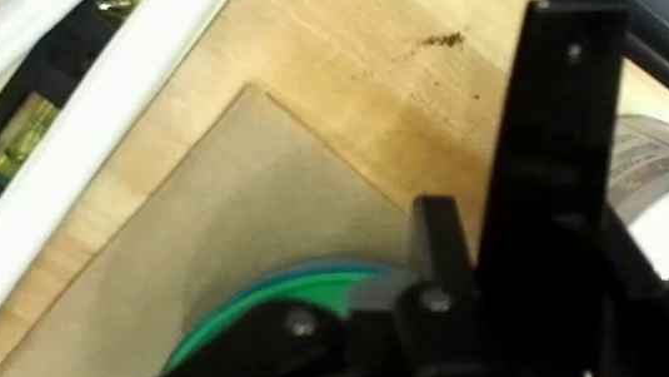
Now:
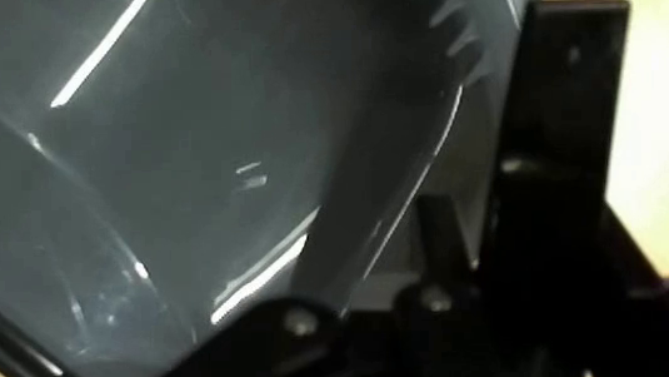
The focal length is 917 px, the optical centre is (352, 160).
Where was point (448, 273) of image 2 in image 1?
on the gripper
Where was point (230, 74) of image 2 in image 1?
out of view
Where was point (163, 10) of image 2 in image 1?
out of view
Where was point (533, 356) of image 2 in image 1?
on the gripper
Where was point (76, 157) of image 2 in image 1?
out of view
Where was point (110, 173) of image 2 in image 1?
out of view
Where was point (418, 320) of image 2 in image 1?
on the gripper
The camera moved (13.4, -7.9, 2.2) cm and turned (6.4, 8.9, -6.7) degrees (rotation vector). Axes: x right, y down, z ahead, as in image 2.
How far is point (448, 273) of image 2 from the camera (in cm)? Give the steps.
In image 1: it moves with the camera, so can't triangulate
Depth ≈ 13.7 cm
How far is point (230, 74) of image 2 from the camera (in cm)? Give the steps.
In image 1: out of view, so can't triangulate
Depth ≈ 28.6 cm
